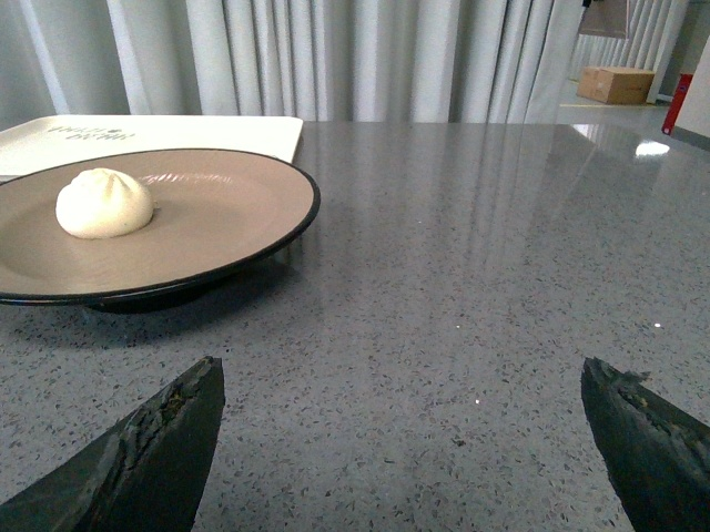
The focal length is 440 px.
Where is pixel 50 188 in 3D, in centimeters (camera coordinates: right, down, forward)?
(-21.9, -5.9, 31.5)

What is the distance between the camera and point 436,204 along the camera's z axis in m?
0.417

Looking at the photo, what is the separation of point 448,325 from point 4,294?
0.214 meters

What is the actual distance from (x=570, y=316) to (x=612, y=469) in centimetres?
19.0

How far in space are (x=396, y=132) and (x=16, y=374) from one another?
55.3 cm

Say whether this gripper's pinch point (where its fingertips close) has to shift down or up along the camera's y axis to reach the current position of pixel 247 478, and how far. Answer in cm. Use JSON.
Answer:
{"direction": "down", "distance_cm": 5.7}

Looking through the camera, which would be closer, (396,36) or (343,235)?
(343,235)

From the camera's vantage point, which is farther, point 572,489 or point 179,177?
point 179,177

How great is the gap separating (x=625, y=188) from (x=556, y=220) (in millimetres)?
132

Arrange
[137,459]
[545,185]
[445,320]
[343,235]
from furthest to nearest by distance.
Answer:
[545,185] > [343,235] > [445,320] > [137,459]

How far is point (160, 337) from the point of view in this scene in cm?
23.9

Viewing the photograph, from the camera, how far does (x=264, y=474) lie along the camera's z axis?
0.170 metres

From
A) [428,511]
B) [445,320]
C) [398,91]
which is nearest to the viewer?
[428,511]

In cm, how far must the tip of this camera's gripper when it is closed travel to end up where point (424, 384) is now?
11.9

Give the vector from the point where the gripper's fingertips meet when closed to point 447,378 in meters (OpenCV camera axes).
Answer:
(0.037, 0.030, 0.116)

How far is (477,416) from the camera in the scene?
19.6cm

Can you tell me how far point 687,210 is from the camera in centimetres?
41.2

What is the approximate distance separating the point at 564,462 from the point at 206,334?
184mm

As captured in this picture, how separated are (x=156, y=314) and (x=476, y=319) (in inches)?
7.38

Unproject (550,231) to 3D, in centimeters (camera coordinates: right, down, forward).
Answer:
(16.3, -3.4, 36.8)

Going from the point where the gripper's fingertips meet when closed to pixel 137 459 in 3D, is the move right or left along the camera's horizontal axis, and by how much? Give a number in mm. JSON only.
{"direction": "left", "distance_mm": 42}

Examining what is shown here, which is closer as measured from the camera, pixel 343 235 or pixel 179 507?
pixel 179 507

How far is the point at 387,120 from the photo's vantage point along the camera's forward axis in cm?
73.4

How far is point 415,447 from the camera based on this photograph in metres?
0.181

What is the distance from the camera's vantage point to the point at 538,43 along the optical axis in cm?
65.1

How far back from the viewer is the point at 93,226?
0.911ft

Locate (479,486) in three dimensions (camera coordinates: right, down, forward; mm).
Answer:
(47, 82, 167)
